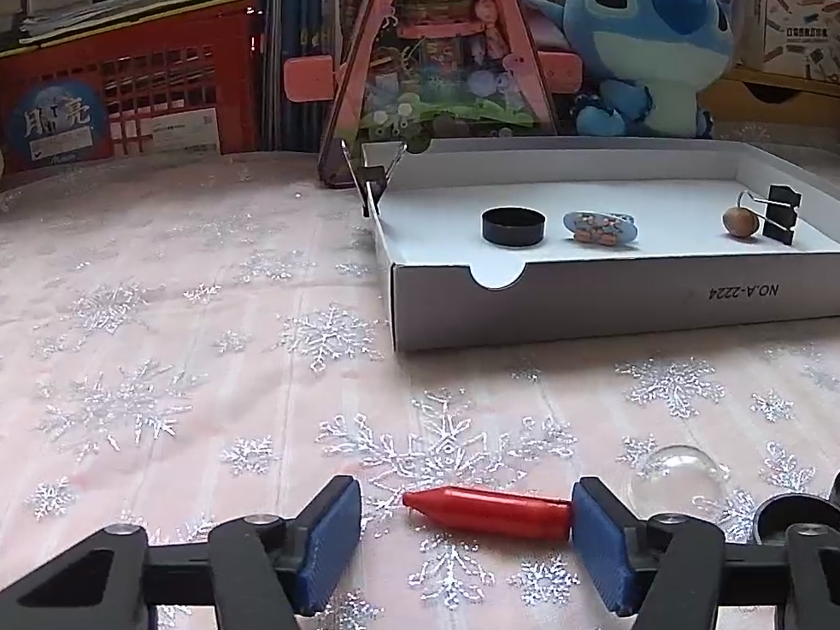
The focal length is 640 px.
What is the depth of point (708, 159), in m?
0.466
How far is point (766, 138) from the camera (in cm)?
57.3
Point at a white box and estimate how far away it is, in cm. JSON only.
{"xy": [645, 302], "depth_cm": 24.7}
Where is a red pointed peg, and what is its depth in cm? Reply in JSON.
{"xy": [488, 515], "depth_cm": 16.3}
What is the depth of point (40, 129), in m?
0.455
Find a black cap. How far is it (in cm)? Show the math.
Position in the image: (513, 226)
Edge pixels: (482, 227), (544, 227)
Apparent size = 544 - 482 = 62 px
True size: about 3.3 cm
Depth = focal length * true size / apparent size = 640 * 3.3 / 62 = 34.1 cm
